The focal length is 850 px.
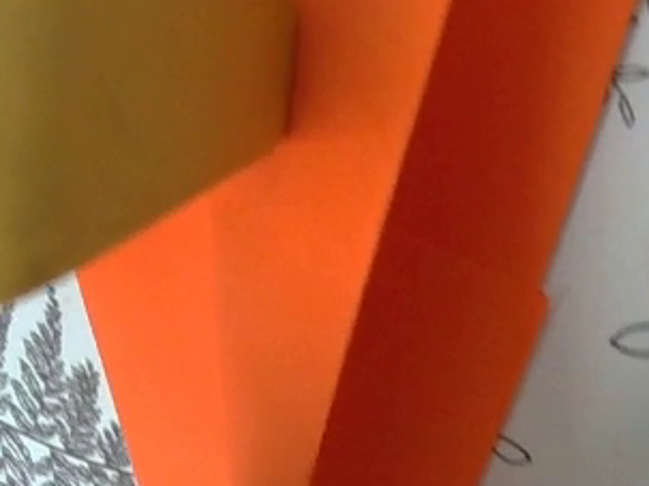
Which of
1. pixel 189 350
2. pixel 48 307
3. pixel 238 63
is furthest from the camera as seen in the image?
pixel 48 307

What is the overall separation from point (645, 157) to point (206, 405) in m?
0.061

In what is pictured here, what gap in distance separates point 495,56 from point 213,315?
4.8 cm

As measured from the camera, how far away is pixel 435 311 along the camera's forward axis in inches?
3.46

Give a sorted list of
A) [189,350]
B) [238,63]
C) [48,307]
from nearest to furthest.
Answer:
[238,63], [189,350], [48,307]

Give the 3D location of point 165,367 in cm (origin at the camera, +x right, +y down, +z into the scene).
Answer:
(-2.2, 1.7, 11.5)

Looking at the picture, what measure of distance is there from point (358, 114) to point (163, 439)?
5.6 cm

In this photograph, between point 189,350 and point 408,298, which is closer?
point 408,298

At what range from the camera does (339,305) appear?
0.301ft

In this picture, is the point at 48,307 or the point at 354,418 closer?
the point at 354,418

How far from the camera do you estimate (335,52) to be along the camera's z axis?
0.091m

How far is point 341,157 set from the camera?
0.091m

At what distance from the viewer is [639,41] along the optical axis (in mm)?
84

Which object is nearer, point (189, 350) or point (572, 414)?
point (572, 414)

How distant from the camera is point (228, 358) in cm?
10.6

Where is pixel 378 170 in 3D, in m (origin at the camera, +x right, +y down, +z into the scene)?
(0.005, -0.007, 0.088)

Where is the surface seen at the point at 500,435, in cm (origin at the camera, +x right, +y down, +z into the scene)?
(1.9, 2.1, 9.3)

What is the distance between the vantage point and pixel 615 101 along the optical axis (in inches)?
3.36

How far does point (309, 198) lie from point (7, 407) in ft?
0.277

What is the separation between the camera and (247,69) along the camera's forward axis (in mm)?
77

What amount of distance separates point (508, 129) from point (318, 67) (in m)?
0.022

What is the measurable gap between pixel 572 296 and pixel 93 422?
81 millimetres

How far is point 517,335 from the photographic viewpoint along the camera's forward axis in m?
0.088
